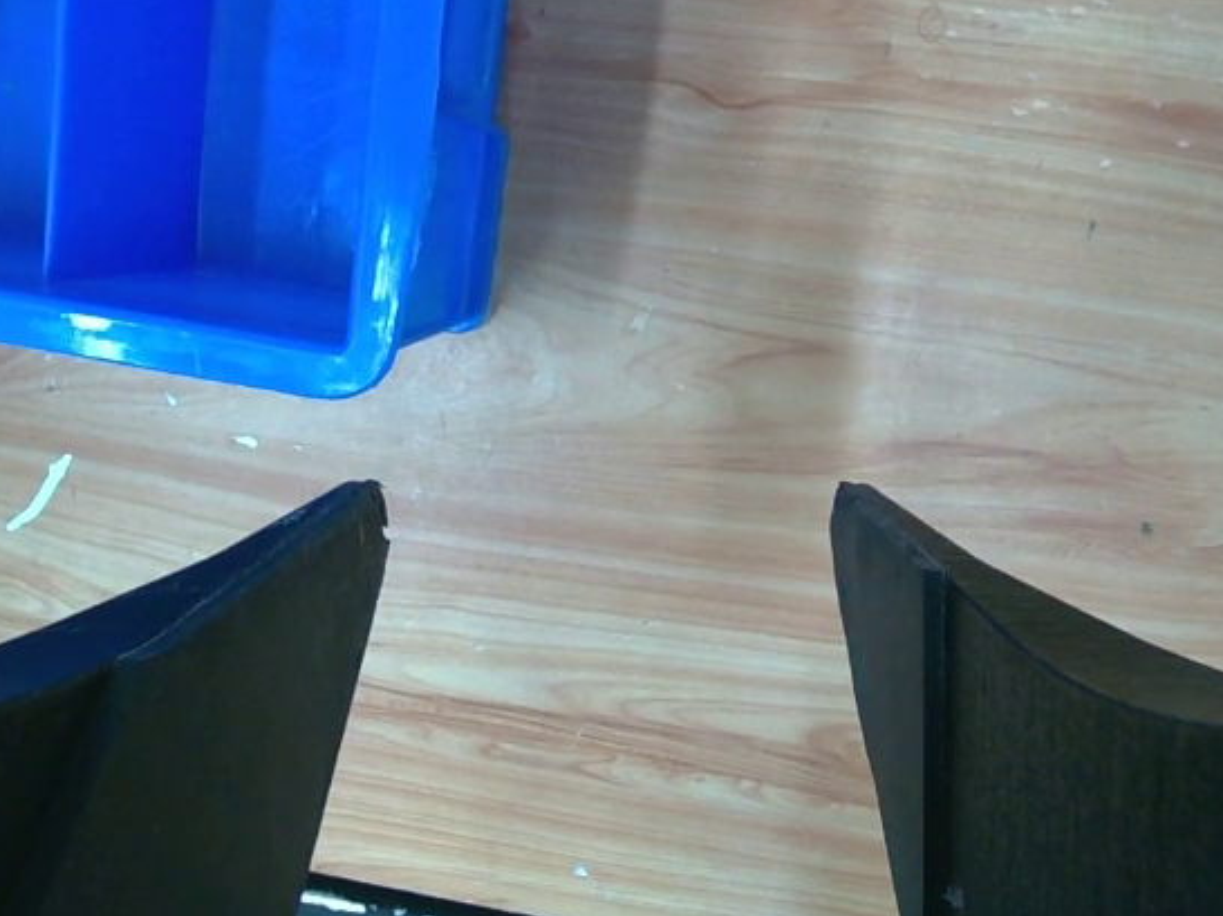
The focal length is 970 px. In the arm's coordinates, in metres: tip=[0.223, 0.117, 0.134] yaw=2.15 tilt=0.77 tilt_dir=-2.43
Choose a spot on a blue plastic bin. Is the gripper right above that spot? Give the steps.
Blue plastic bin: at (108, 70)
Where the gripper would land: (674, 405)
Gap right in the image: about -0.129 m
Gap up in the image: about 0.083 m
Image right, in the arm's axes = (cos(yaw), sin(yaw)) = (cos(2.15), sin(2.15)) = (-0.547, 0.837)
Image up, in the arm's axes = (-sin(yaw), cos(yaw)) = (-0.837, -0.547)
Move = gap right * image right + gap up * image up = -0.129 * (-0.547, 0.837) + 0.083 * (-0.837, -0.547) = (0.001, -0.153) m
New position = tip + move = (0.223, 0.117) + (0.001, -0.153) = (0.224, -0.036) m
Length of the move = sqrt(0.001^2 + (-0.153)^2) = 0.153 m
Lined up (within 0.02 m)? 0.153 >= 0.02, so no
